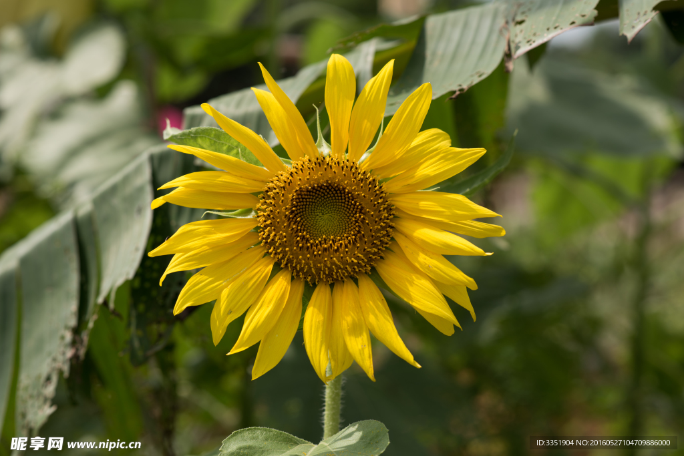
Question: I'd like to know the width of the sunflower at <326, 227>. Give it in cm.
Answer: 13.4 cm.

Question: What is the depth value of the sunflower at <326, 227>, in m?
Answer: 0.254 m.

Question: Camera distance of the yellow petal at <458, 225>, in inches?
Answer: 9.1 in.

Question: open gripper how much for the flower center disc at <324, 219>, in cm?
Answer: 5.4 cm.

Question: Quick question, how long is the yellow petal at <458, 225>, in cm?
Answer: 4.1 cm.

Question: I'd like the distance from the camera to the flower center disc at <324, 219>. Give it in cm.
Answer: 25.6 cm.

